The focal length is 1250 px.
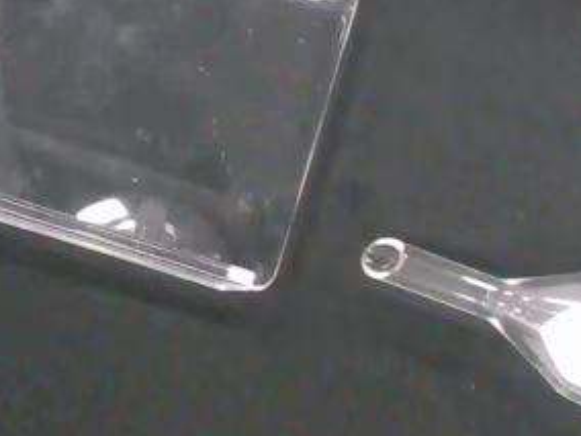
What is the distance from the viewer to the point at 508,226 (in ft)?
1.124

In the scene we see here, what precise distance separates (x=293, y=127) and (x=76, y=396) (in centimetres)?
9.2

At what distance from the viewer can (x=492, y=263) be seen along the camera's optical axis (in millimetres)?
338

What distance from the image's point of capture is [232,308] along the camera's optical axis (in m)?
0.324

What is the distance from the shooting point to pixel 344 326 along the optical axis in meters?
0.327

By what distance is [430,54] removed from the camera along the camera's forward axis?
35.5 centimetres

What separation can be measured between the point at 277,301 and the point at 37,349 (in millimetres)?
62

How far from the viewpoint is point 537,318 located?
0.327 meters

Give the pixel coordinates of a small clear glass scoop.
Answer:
(577, 340)

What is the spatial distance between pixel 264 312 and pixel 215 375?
0.021 meters

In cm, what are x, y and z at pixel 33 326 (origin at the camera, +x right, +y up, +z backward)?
(-6.4, -2.7, -31.5)

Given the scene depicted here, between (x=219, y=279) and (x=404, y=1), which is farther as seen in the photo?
(x=404, y=1)

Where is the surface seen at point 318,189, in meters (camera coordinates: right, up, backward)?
(0.007, 0.008, -0.338)

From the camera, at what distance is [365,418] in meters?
0.320

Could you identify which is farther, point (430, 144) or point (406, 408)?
point (430, 144)

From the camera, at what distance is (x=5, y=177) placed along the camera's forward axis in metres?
0.325

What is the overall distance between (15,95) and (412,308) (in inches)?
4.70
